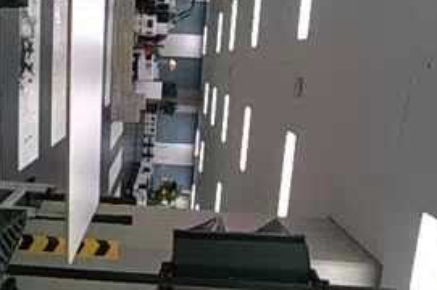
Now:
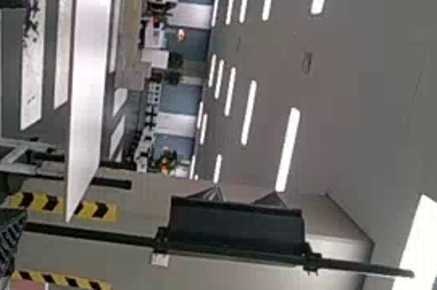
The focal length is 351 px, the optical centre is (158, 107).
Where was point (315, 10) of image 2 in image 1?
[301, 35]
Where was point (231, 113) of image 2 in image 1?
[228, 140]
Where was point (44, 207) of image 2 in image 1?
[44, 248]
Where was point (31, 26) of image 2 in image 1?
[26, 67]
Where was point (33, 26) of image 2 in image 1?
[28, 67]
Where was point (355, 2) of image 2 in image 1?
[339, 27]
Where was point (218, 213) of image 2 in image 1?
[222, 244]
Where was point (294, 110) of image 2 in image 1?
[290, 134]
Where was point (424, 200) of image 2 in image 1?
[426, 218]
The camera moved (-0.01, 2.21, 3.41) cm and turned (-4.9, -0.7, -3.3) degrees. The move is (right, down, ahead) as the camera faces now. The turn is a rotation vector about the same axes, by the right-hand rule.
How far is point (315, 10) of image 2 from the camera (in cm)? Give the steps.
Match in image 1: (301, 35)
Lens distortion: small
With the camera's turn undone = (301, 35) rotated by (4.9, 0.7, 3.3) degrees = (314, 11)
Disparity in x = 314 - 315 = -1 px, too small to triangulate
Depth: about 405.4 cm
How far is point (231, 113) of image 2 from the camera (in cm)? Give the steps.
Match in image 1: (228, 140)
Lens distortion: small
With the camera's turn undone = (228, 140) rotated by (4.9, 0.7, 3.3) degrees = (231, 114)
Disparity in y = 114 - 113 = 1 px, too small to triangulate
Depth: about 843.9 cm
